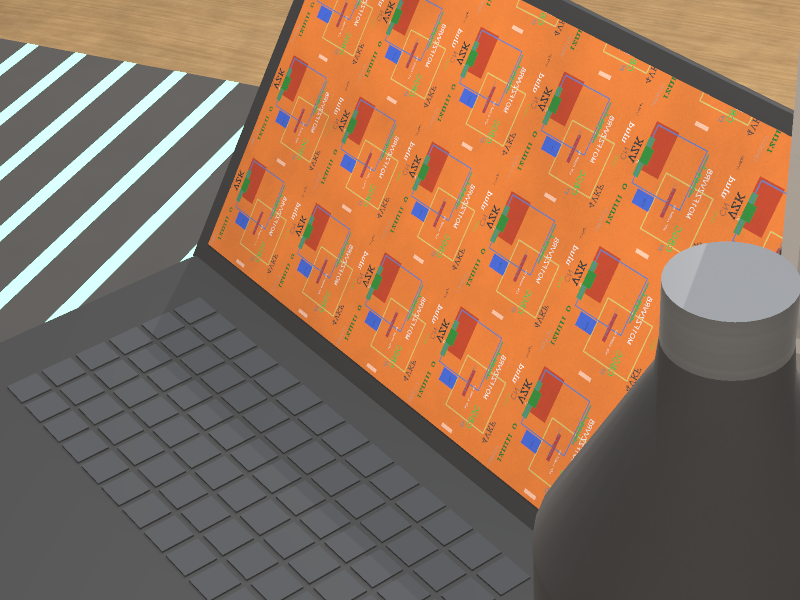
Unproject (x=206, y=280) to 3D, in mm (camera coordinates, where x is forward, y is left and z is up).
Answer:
(904, 102, 10)

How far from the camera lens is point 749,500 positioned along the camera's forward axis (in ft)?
1.24

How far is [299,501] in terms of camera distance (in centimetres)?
76.1

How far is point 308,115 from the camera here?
0.87m

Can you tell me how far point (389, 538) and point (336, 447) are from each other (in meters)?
0.07

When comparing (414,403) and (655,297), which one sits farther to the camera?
(414,403)

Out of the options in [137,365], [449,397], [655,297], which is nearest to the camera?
[655,297]

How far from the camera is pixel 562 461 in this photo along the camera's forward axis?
73.1 cm

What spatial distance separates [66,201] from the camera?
1.00 metres

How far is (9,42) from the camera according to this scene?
45.82 inches

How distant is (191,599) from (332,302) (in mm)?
184

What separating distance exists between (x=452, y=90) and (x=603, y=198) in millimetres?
108

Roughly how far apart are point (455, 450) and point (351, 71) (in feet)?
0.66

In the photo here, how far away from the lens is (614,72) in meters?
0.73

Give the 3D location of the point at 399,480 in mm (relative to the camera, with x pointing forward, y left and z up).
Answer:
(768, 0, -81)

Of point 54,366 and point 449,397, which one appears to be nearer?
point 449,397

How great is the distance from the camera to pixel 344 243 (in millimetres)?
841
